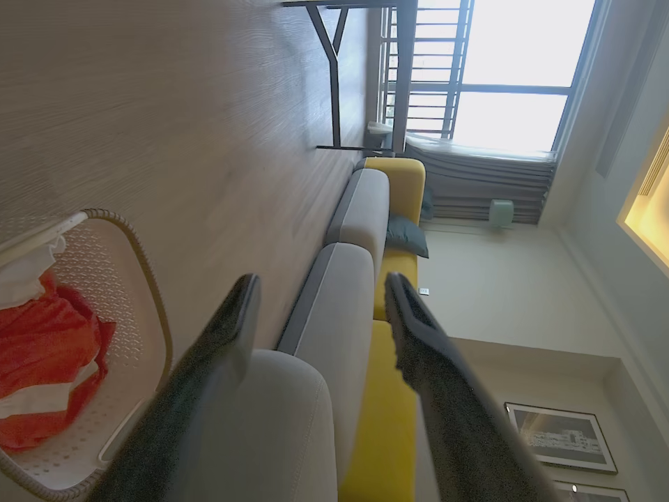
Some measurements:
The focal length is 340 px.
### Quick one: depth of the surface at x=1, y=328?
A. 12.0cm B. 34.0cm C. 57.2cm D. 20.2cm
B

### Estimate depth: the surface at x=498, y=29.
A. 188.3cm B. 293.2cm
B

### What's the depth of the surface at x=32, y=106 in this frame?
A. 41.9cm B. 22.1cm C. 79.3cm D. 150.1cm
A

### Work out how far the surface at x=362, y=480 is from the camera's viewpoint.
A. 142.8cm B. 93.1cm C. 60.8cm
A

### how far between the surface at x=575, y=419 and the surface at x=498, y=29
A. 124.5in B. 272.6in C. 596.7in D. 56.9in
A

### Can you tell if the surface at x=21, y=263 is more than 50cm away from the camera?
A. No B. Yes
A

